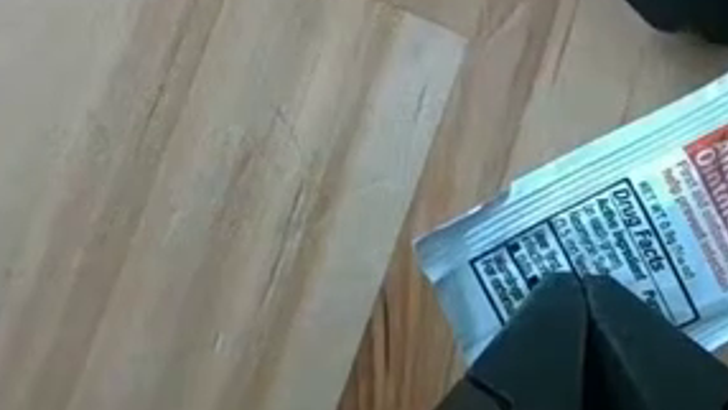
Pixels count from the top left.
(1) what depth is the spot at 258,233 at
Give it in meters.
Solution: 0.078 meters
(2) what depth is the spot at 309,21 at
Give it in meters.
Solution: 0.078 meters
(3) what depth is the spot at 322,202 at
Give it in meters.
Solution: 0.078 meters
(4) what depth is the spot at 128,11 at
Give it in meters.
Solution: 0.077 meters
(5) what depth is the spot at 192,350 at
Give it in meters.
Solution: 0.078 meters
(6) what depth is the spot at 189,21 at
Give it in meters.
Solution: 0.078 meters
